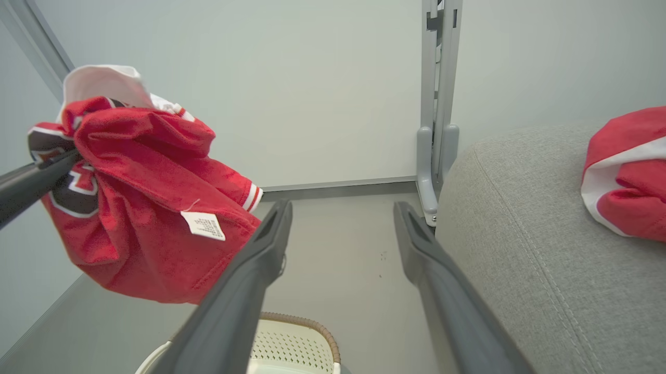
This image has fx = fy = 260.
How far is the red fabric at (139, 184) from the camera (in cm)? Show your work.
Physical size ≈ 12.9 cm
Edge pixels: (77, 265), (189, 121)
Size in the image = √((189 - 77)² + (265 - 121)²) = 182 px
Distance = focal length · physical size / size in the image = 260 · 12.9 / 182 = 18.4 cm
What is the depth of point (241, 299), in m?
0.067
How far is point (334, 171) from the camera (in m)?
0.815
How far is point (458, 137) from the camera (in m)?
0.685
